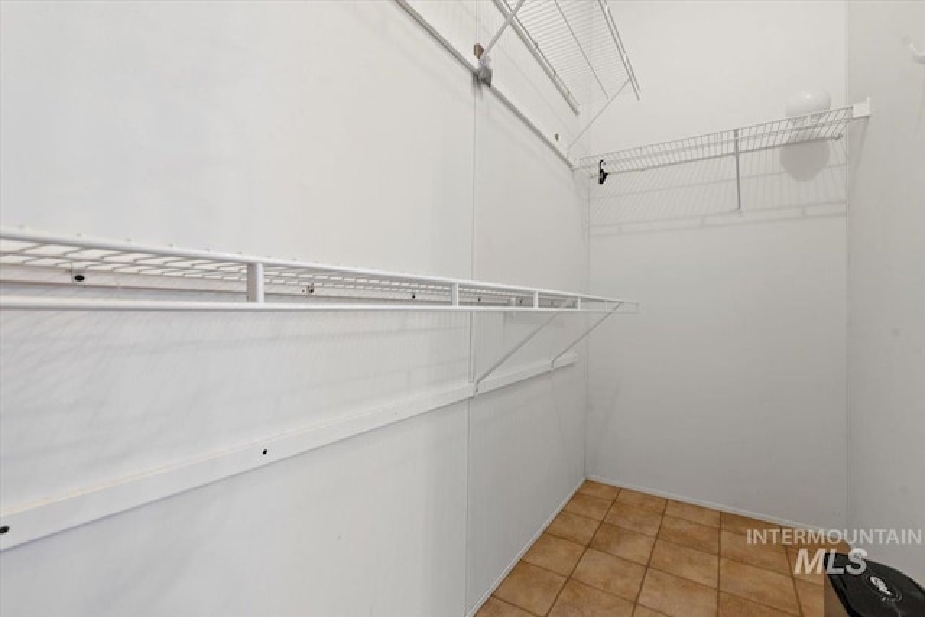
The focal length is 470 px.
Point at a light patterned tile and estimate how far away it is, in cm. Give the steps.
Position in the image: (685, 562)
Opposite edges: (652, 551), (719, 574)
Span in the image = √((719 - 652)² + (574 - 551)²) = 71 px
Actual span ≈ 26.1 cm
Distance from the camera = focal length × actual span / span in the image = 470 × 26.1 / 71 = 172.8 cm
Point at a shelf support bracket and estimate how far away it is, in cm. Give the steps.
Position in the image: (516, 348)
Opposite edges: (473, 385), (567, 301)
Span in the image = √((567 - 473)² + (385 - 301)²) = 126 px
Actual span ≈ 38.8 cm
Distance from the camera = focal length × actual span / span in the image = 470 × 38.8 / 126 = 144.7 cm
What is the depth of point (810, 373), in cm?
192.9
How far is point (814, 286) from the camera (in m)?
1.92
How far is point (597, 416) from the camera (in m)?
2.38
